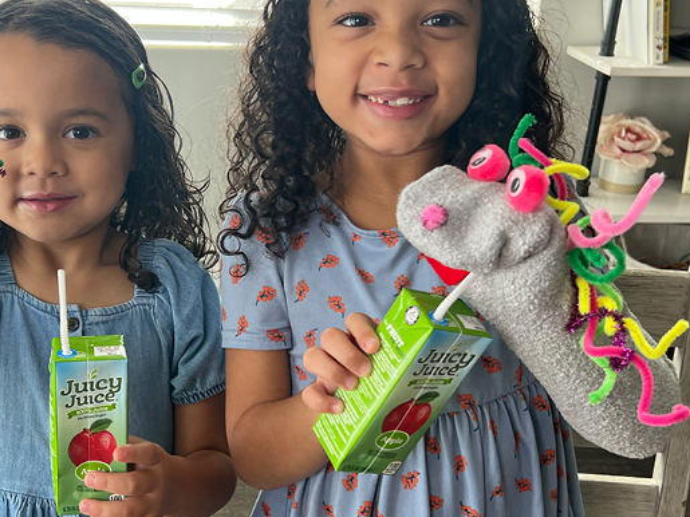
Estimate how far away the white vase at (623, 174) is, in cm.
226.8
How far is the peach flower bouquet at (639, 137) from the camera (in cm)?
223.6
